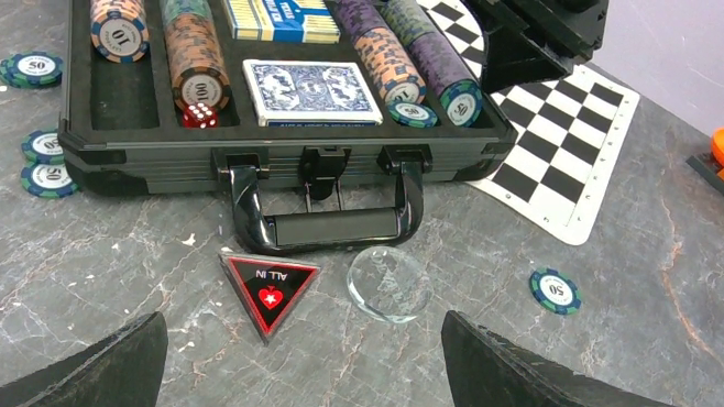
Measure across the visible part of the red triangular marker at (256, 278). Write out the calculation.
Actual span ≈ 5.9 cm
Edge pixels: (221, 253), (294, 306)
Span in the image = sqrt((294 - 221)^2 + (306 - 253)^2) = 90 px
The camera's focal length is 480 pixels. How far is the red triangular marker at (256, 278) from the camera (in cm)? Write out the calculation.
Distance from the camera = focal length * actual span / span in the image = 480 * 5.9 / 90 = 31.5 cm
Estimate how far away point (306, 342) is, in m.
0.289
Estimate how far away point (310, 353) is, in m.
0.285
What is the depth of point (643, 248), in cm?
41.2
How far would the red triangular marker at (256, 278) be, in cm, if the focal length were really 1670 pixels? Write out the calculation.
Distance from the camera = focal length * actual span / span in the image = 1670 * 5.9 / 90 = 109.5 cm
